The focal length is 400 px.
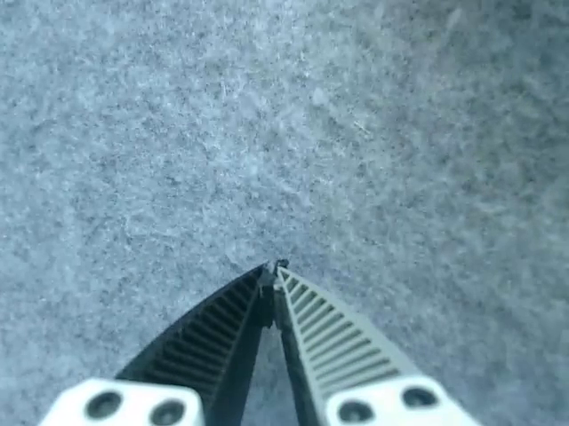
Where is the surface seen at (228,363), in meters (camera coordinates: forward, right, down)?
(0.093, -0.013, 0.035)

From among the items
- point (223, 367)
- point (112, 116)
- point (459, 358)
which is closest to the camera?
point (223, 367)

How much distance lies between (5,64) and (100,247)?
0.279 feet

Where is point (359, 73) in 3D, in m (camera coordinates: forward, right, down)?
(0.141, 0.026, -0.048)

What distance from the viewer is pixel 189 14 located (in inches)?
5.91

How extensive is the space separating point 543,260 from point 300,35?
0.111 metres

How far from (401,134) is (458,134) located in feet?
0.060

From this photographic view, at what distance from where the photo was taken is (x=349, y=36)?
14.2 cm

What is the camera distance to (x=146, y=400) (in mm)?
75

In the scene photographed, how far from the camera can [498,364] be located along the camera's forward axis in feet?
0.417

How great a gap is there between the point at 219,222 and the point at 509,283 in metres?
0.098

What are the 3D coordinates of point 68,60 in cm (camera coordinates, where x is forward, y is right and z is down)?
(15.6, -8.4, -5.9)

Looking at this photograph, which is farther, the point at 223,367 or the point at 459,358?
the point at 459,358

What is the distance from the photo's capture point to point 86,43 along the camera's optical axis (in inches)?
6.13

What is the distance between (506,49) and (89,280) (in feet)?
0.547

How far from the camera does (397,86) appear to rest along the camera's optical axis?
138 millimetres

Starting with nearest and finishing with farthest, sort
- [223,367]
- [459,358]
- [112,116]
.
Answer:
[223,367] → [459,358] → [112,116]

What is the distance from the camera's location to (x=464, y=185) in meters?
0.133

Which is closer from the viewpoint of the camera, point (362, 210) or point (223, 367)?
point (223, 367)

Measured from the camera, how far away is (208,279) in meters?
0.142

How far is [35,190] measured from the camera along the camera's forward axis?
0.153m

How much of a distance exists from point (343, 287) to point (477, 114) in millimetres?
73
